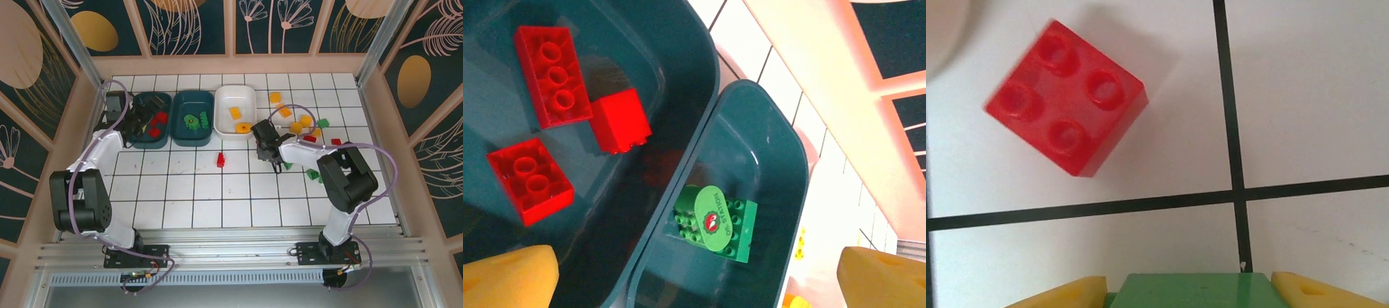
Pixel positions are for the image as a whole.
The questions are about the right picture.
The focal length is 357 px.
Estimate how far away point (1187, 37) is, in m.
0.12
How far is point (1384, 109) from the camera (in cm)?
11.7
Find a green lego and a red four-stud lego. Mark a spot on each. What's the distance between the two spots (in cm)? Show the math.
Green lego: at (1203, 305), depth ≈ 7.6 cm
Red four-stud lego: at (1064, 98), depth ≈ 9.4 cm
Gap across the image ≈ 6.0 cm
Depth gap = 9.4 − 7.6 = 1.8 cm
Distance = √(gap across the image² + depth gap²) = √(6.0² + 1.8²) = 6.3 cm
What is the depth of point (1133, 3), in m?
0.12
